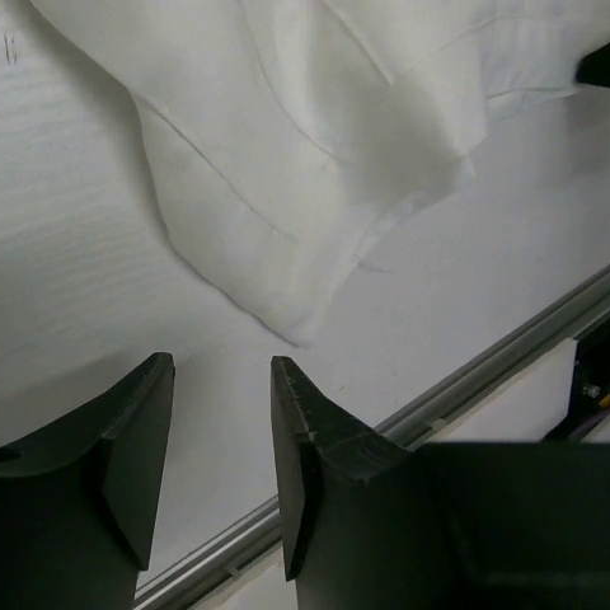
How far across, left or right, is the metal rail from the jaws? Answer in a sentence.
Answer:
The side-to-side move that centers the gripper on the metal rail is 0.4 centimeters to the left.
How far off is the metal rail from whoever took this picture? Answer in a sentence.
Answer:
The camera sees the metal rail at a depth of 22.8 centimeters.
